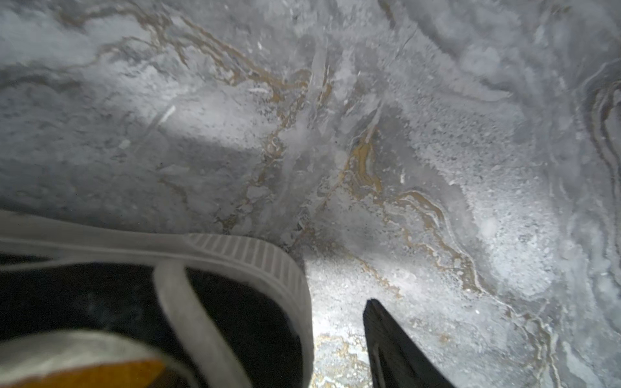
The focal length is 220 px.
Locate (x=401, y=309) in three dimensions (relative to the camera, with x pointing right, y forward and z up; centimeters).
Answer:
(6.4, 13.8, -7.1)

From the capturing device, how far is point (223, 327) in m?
0.08

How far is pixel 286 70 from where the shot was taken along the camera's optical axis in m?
0.11

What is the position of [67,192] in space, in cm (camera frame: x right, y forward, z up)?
(-11.5, 10.7, -0.1)

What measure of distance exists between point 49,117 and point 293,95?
4.59 inches

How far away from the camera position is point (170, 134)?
11.0 cm

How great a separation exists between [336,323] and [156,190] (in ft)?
0.41

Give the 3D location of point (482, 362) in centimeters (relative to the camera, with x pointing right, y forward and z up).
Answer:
(12.7, 15.1, -11.2)

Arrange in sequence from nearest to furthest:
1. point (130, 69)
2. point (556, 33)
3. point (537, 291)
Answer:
point (130, 69) < point (556, 33) < point (537, 291)

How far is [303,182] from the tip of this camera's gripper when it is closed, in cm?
6.1

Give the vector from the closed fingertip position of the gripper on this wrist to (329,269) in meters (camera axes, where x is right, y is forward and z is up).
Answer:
(0.016, 0.034, 0.007)

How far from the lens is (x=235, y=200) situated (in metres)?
0.12

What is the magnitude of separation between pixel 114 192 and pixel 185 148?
4.1 cm

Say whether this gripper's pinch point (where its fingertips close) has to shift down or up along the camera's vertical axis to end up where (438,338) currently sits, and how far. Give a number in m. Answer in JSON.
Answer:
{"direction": "down", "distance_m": 0.041}

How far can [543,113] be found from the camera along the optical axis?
0.14 meters

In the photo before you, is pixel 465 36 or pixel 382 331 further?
pixel 465 36

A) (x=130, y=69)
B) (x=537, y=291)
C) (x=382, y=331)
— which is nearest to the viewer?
(x=382, y=331)

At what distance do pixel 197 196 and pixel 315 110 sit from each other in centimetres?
7.6

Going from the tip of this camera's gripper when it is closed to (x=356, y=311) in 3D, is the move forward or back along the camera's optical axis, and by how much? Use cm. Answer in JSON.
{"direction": "forward", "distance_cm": 3.9}

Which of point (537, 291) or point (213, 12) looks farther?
point (537, 291)

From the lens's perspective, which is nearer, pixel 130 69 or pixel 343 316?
pixel 130 69

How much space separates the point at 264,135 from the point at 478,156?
0.425ft

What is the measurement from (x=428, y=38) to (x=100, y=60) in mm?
168

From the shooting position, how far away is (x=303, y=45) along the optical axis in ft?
0.37

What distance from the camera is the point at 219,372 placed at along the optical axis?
0.07 meters

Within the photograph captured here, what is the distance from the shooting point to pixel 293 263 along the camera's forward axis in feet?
0.40

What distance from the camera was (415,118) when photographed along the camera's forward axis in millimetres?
125
